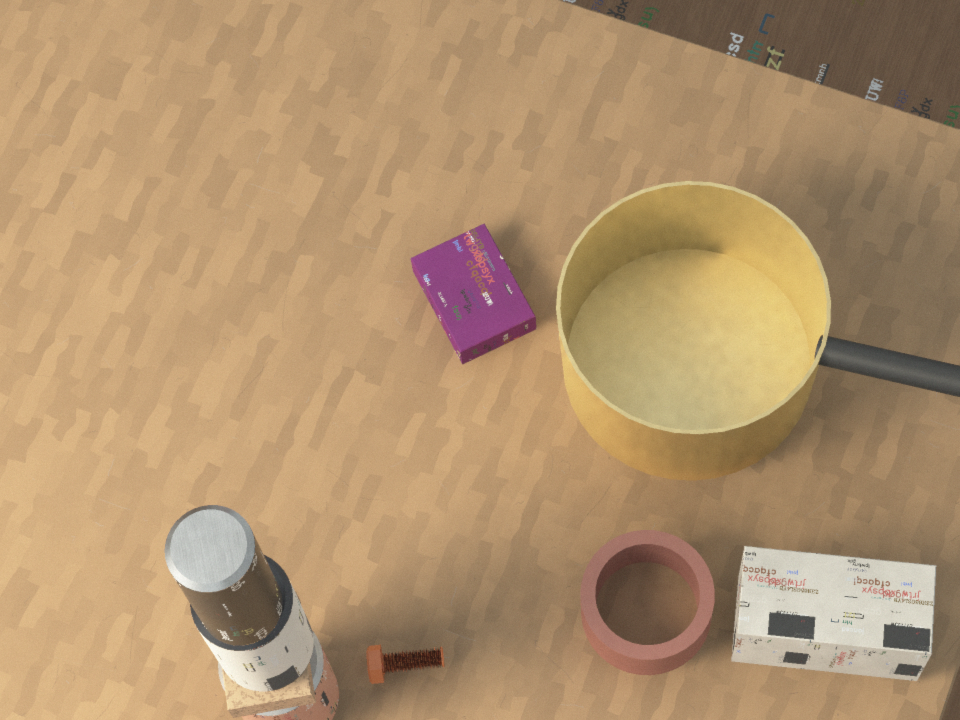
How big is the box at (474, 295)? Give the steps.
True size ~ 9.4 cm
Edge pixels: (446, 241), (501, 345)
Apparent size = sqrt((501 - 446)**2 + (345 - 241)**2) = 118 px
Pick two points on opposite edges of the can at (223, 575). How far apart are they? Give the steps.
True size ~ 5.1 cm
Edge pixels: (185, 595), (263, 556)
Apparent size = sqrt((263 - 185)**2 + (595 - 556)**2) = 87 px
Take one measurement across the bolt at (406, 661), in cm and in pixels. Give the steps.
True size ~ 5.6 cm
Edge pixels: (367, 665), (443, 658)
Apparent size = sqrt((443 - 367)**2 + (665 - 658)**2) = 76 px
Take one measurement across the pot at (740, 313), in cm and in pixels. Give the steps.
True size ~ 20.4 cm
Edge pixels: (696, 181), (783, 439)
Apparent size = sqrt((783 - 696)**2 + (439 - 181)**2) = 272 px
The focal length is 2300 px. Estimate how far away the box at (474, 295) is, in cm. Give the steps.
Depth = focal length * true size / apparent size = 2300 * 9.4 / 118 = 183.2 cm
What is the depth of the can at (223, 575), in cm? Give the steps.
Depth = focal length * true size / apparent size = 2300 * 5.1 / 87 = 134.8 cm
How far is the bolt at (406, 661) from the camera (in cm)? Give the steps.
Depth = focal length * true size / apparent size = 2300 * 5.6 / 76 = 169.5 cm
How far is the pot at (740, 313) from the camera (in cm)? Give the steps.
Depth = focal length * true size / apparent size = 2300 * 20.4 / 272 = 172.5 cm
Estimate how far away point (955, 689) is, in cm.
257.4
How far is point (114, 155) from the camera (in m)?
1.878
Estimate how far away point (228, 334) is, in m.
1.815
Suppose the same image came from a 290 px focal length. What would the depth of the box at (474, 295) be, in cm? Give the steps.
Depth = focal length * true size / apparent size = 290 * 9.4 / 118 = 23.1 cm
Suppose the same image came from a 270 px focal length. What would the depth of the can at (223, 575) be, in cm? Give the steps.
Depth = focal length * true size / apparent size = 270 * 5.1 / 87 = 15.8 cm
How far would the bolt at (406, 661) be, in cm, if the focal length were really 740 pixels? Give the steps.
Depth = focal length * true size / apparent size = 740 * 5.6 / 76 = 54.5 cm
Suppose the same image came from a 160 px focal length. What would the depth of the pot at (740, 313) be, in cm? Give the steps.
Depth = focal length * true size / apparent size = 160 * 20.4 / 272 = 12.0 cm
